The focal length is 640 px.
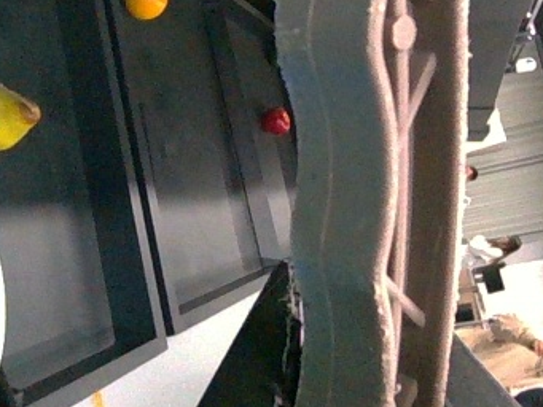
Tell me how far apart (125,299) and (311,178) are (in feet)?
2.852

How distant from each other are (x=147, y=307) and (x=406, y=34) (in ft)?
2.849

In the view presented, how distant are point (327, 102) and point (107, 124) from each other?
884 millimetres

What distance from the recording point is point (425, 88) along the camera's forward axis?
2.65 inches

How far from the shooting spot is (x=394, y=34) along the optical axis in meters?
0.063

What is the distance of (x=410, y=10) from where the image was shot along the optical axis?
2.61 inches

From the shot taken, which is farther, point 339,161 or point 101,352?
point 101,352

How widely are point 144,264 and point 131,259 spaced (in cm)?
1.9

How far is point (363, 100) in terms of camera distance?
0.209ft

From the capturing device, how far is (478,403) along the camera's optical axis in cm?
7.1

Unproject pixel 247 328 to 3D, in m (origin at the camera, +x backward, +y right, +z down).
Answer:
(-0.080, -0.003, 0.015)

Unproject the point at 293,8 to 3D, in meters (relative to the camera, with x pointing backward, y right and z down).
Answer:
(-0.067, 0.002, -0.021)

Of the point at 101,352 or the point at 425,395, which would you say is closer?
the point at 425,395

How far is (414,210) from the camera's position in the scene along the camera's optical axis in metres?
0.069

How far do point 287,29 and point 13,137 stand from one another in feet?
2.360

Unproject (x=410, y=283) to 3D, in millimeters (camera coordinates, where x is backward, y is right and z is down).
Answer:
(-70, 15, 9)

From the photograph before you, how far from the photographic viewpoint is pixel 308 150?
0.222 feet

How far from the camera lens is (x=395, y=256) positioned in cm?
6.9

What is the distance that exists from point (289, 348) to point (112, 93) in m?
0.884

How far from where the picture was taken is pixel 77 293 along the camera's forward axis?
2.765 ft

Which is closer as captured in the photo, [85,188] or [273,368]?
[273,368]
